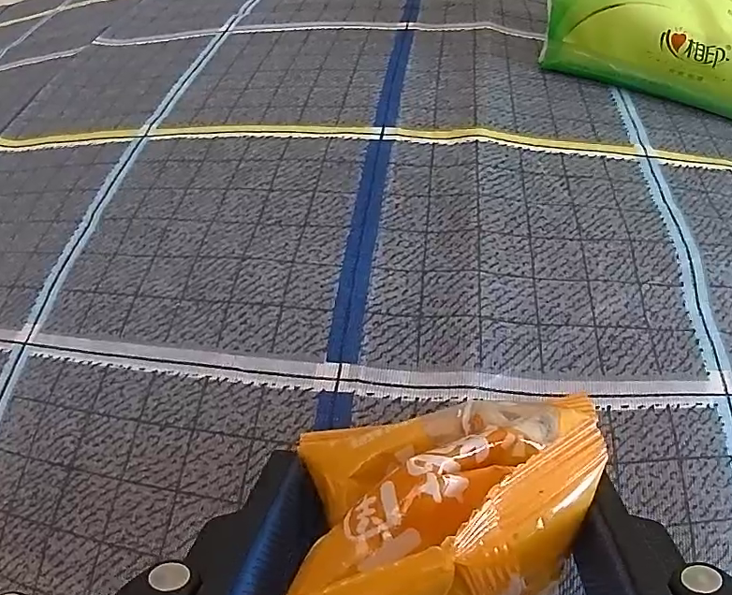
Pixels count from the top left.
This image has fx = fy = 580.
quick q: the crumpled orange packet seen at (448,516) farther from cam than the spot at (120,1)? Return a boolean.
false

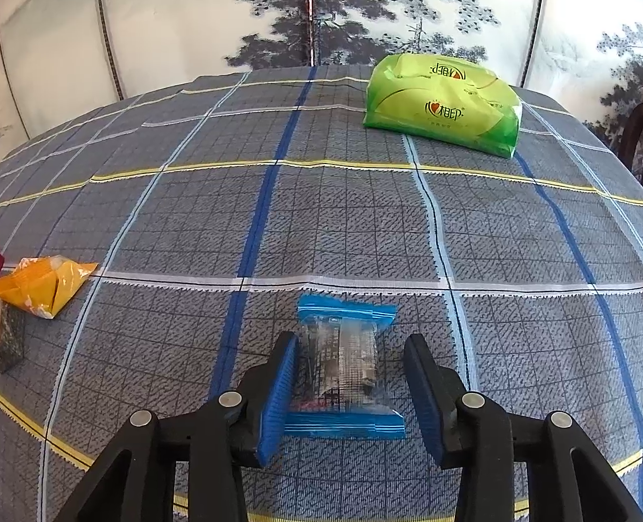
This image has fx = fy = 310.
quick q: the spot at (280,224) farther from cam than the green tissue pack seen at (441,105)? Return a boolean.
false

